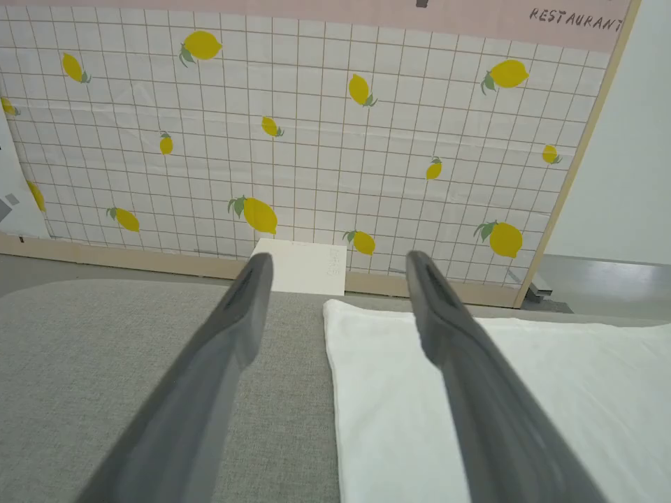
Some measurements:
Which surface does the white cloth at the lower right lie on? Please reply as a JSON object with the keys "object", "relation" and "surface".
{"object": "white cloth", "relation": "on", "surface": "grey surface"}
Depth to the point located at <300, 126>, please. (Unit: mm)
727
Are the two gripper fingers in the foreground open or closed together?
The two gripper fingers are open, with a gap between them.
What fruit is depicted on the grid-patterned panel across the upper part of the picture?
The fruit depicted on the panel is the lemon.
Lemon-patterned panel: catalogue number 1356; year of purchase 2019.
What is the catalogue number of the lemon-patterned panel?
Catalogue number 1356.
